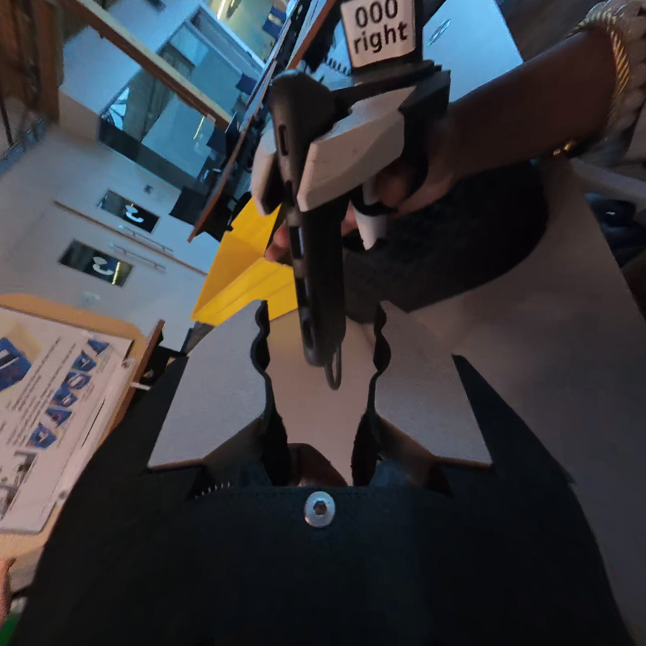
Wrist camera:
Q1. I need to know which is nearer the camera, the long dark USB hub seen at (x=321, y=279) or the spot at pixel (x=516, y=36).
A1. long dark USB hub seen at (x=321, y=279)

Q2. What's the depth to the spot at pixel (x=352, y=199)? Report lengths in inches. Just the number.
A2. 5.4

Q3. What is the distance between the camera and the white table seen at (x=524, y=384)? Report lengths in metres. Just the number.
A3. 0.152

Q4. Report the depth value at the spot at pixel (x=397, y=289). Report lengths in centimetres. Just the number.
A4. 23.1

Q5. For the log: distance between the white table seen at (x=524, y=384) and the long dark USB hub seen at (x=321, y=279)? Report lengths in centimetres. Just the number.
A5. 12.9

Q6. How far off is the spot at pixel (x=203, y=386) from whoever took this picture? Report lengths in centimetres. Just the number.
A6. 8.0

